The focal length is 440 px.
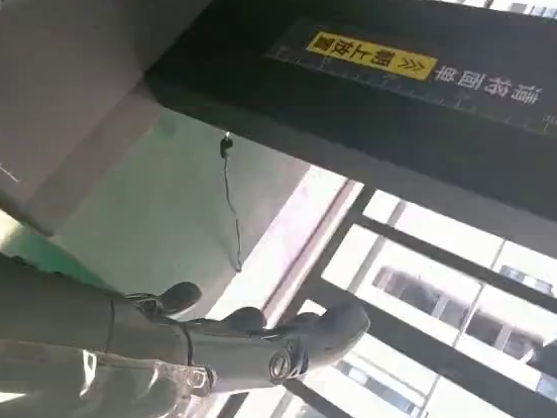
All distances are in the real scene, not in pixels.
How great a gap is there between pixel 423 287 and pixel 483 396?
2.371 feet

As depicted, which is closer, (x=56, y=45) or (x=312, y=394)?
(x=56, y=45)

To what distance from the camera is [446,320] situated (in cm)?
285.5

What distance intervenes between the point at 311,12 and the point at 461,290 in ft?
9.60

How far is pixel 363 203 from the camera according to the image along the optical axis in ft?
9.28

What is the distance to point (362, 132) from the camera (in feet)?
0.89

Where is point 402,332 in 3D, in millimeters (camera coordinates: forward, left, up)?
(2813, -777, -782)

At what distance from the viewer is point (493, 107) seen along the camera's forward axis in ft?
0.84

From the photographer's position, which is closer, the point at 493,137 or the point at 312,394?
the point at 493,137

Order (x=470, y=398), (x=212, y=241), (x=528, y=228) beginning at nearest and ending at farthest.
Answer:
(x=528, y=228)
(x=212, y=241)
(x=470, y=398)

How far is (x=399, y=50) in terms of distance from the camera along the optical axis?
0.30m

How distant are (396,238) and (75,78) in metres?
3.04

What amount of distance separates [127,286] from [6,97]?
26.4 centimetres

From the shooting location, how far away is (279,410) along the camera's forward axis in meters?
2.66

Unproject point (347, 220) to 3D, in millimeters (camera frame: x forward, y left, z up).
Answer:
(2791, -431, -73)

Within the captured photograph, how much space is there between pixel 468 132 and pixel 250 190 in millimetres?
380

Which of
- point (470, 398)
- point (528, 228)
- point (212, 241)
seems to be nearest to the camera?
point (528, 228)

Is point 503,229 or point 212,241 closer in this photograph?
point 503,229

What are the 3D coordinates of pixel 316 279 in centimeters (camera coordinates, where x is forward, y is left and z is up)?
(280.5, -23.6, -44.6)

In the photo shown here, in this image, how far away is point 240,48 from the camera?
33.5cm

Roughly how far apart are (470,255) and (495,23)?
2.96 m

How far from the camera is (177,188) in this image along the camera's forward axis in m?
0.46

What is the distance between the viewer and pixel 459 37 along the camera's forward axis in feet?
0.95
